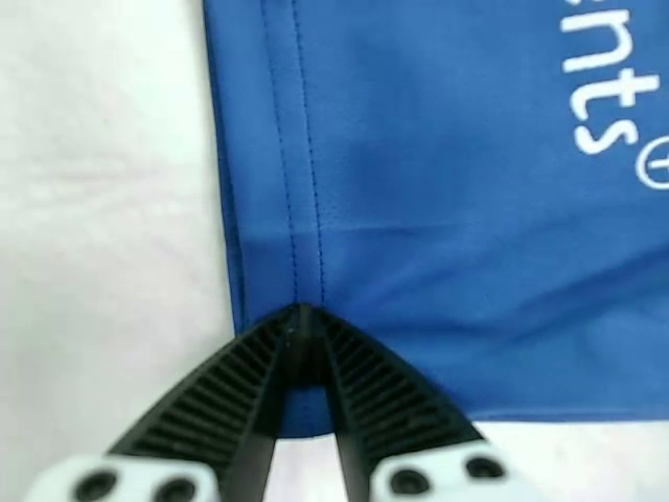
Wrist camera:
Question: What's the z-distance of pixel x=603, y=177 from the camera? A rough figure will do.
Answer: In this image, the depth of pixel x=603, y=177 is roughly 11 centimetres.

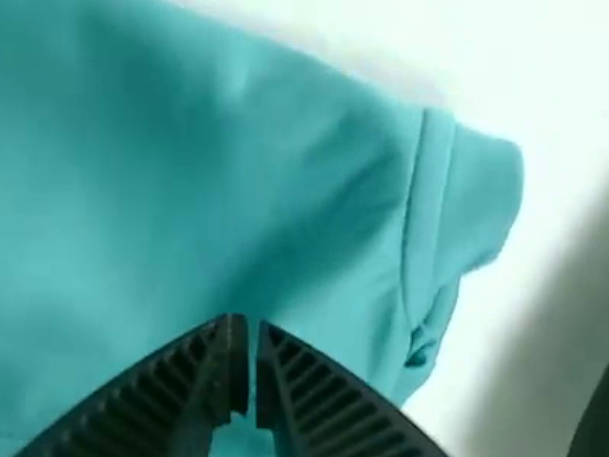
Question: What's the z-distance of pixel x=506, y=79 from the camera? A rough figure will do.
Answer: In this image, the depth of pixel x=506, y=79 is roughly 19 centimetres.

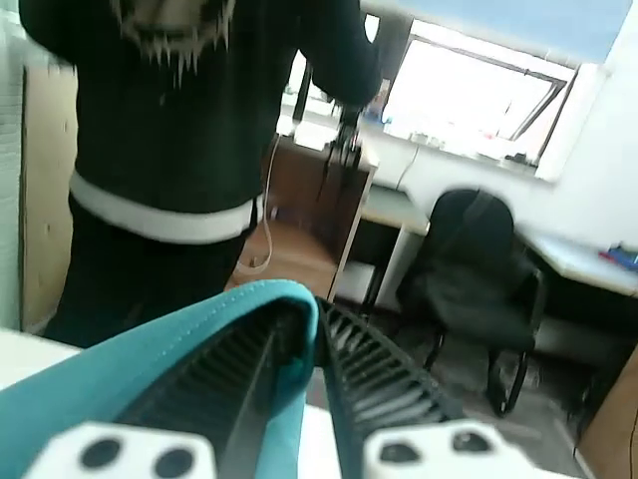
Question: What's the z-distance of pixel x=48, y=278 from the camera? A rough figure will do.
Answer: In this image, the depth of pixel x=48, y=278 is roughly 130 centimetres.

